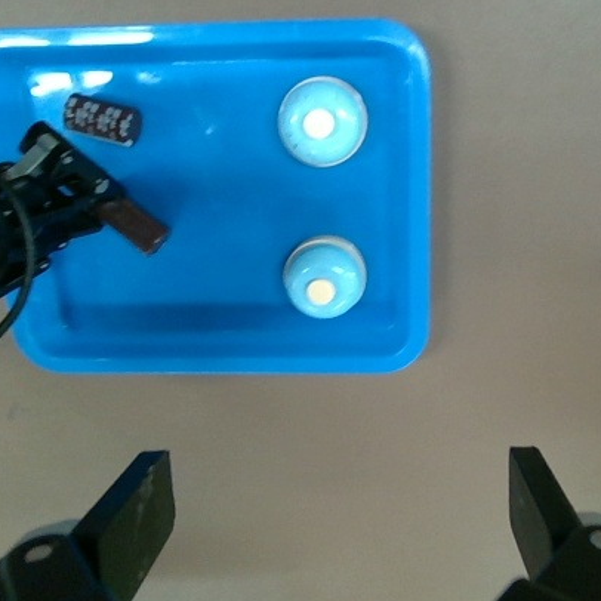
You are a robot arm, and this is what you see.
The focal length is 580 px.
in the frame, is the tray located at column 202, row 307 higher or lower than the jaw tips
higher

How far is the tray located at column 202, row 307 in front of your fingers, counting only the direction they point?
31 cm

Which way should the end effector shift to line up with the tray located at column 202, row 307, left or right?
left

